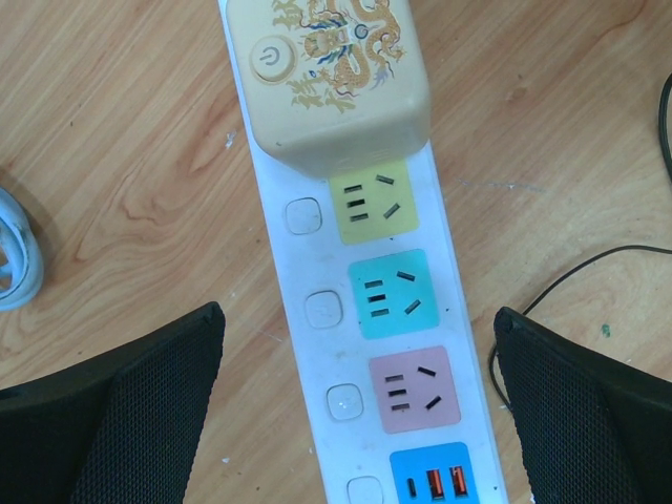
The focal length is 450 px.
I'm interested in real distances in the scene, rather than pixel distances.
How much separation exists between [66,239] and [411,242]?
0.196 metres

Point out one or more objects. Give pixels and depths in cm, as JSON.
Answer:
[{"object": "white plastic power strip", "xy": [320, 273], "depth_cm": 19.9}]

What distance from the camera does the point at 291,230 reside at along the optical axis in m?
0.202

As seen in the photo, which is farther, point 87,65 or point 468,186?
point 87,65

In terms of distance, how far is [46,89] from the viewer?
0.261 meters

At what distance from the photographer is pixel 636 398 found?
0.237 ft

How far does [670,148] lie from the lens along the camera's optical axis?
0.641 feet

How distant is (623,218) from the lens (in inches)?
7.89

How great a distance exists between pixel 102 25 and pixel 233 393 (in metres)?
0.212

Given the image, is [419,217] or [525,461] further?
[419,217]

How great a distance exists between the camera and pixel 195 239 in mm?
244

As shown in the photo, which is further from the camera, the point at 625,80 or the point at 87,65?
the point at 87,65

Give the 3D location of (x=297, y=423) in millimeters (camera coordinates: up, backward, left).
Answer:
(-89, -235, 20)

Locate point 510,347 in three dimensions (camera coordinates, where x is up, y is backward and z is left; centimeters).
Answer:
(-2.8, -12.9, -5.1)

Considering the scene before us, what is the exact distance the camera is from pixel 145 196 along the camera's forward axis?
0.820 ft

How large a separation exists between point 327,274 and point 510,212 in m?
0.092

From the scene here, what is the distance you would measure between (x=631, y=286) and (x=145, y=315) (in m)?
0.246

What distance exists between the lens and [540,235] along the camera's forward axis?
0.208 m
